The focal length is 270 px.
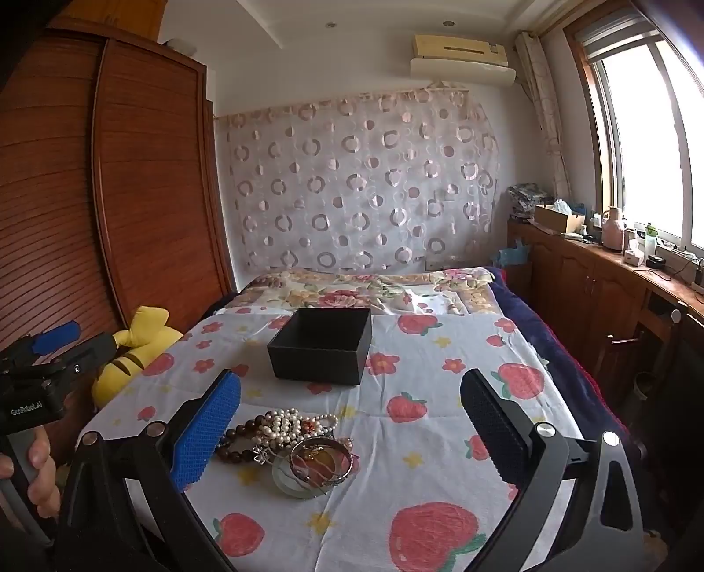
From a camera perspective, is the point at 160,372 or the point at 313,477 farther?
the point at 160,372

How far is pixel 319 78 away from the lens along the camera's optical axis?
169.7 cm

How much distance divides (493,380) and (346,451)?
8.64 inches

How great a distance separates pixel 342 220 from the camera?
2156mm

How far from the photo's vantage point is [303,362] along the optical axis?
354mm

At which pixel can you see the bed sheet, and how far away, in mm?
(440,440), 251 mm

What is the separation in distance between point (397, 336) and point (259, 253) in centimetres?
213.2

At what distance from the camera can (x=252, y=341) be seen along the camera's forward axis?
19.11 inches

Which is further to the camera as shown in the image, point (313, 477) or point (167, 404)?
point (167, 404)

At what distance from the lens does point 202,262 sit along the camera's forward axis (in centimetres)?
123.5

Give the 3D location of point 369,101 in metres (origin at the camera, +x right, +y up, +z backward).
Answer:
(0.147, 1.553, -1.743)

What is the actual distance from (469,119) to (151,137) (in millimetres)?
2159

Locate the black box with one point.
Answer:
(324, 348)

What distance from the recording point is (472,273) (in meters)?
1.368

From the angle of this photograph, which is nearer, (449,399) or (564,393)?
(449,399)

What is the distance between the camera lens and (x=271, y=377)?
38.4 cm

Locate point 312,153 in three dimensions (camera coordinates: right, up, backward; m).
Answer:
(-0.312, 1.157, -1.961)

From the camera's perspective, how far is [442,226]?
2.076 meters

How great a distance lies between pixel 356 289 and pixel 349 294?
0.221ft
